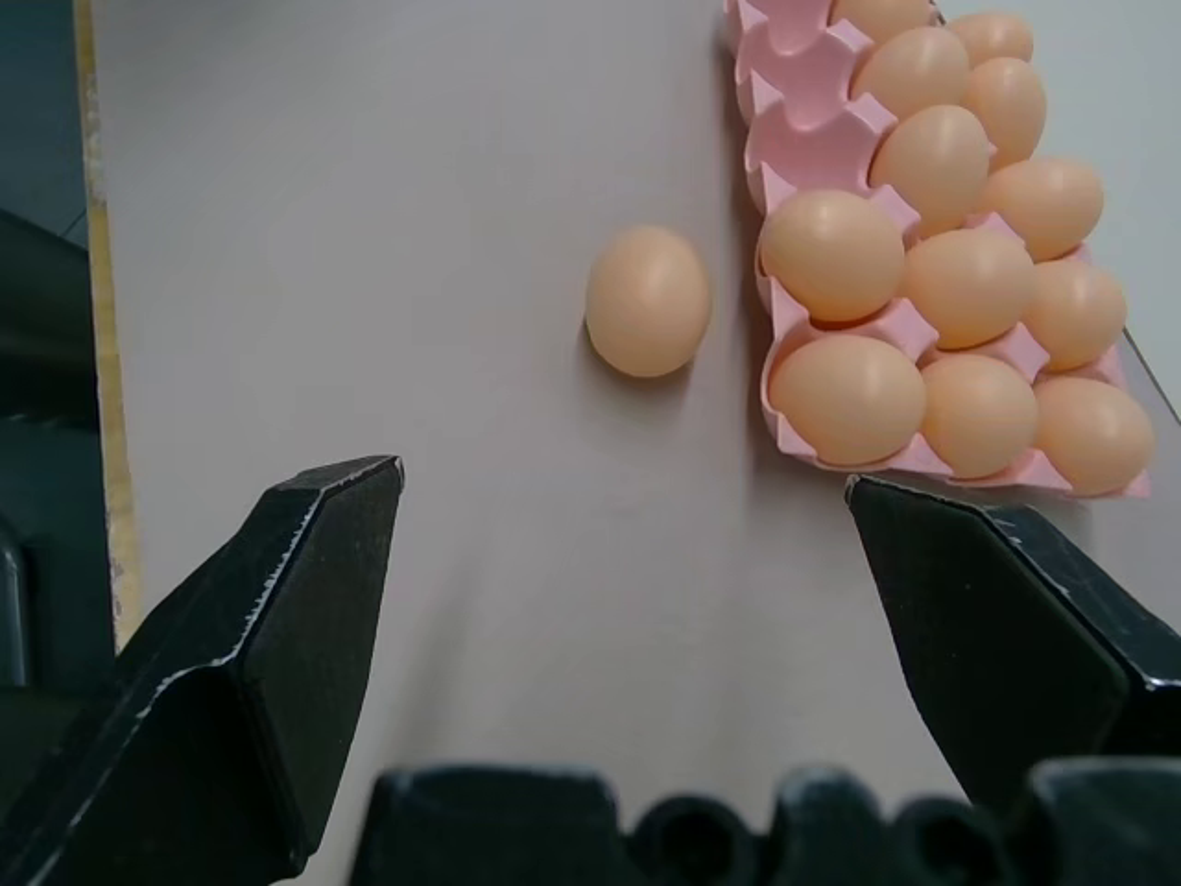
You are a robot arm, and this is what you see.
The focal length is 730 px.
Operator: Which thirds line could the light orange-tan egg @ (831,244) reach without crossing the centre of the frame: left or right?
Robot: Right
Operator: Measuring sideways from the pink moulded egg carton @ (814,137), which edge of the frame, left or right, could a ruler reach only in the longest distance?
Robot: Left
